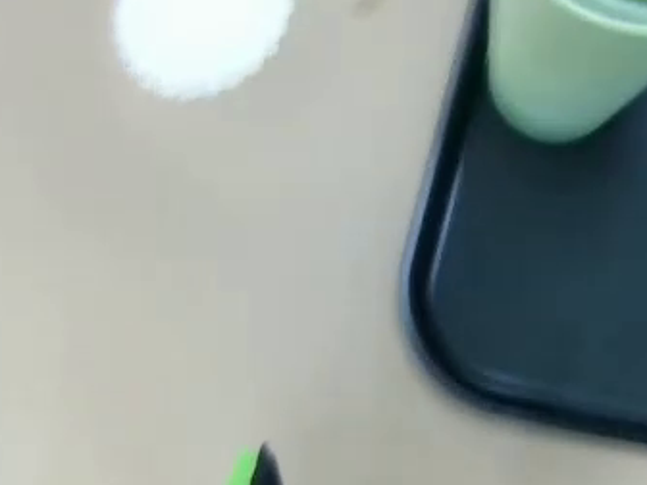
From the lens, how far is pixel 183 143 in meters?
0.35

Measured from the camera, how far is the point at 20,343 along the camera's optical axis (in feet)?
1.15

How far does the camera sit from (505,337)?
1.015ft

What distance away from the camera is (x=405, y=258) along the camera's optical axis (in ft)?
1.03

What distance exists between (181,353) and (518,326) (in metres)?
0.16

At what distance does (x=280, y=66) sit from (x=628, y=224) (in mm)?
187

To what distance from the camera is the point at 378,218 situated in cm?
32.8

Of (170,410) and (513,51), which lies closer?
(513,51)

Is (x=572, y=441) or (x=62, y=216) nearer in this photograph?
(x=572, y=441)

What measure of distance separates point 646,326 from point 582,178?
0.08 metres

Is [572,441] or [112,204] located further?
[112,204]

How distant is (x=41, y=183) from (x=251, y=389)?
0.517 feet

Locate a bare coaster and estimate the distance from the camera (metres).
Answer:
[205,2], 0.354 metres

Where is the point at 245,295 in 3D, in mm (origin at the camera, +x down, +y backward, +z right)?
(25, -334, -38)

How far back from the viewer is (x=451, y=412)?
0.31 meters

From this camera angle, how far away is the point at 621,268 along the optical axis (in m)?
0.30

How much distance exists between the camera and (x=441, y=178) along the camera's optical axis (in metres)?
0.32

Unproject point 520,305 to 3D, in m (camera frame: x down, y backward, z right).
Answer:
(0.029, -0.311, 0.089)
